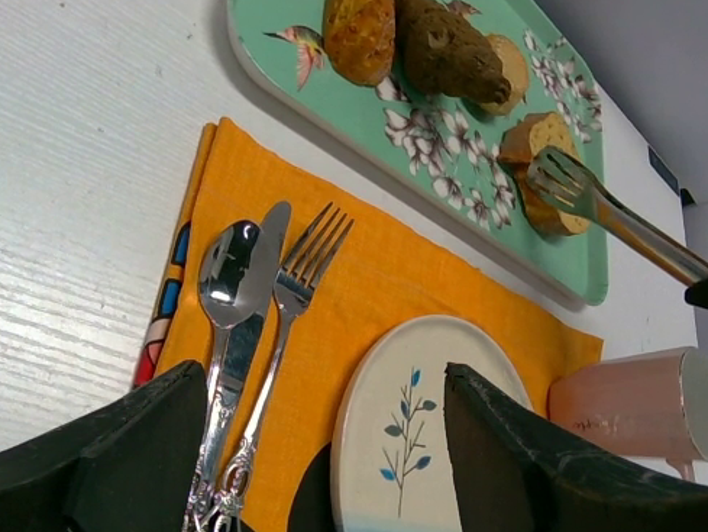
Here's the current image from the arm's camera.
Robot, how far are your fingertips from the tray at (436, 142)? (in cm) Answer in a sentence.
It's 33.9 centimetres.

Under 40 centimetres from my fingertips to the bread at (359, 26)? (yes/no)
yes

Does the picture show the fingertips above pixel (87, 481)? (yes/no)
Yes.

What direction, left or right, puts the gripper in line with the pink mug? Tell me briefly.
Easy: right.

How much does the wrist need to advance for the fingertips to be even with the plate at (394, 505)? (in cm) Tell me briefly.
Still 4.1 centimetres.

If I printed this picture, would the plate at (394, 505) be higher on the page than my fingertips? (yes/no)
No.

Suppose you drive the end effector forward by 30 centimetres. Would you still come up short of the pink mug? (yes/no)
no

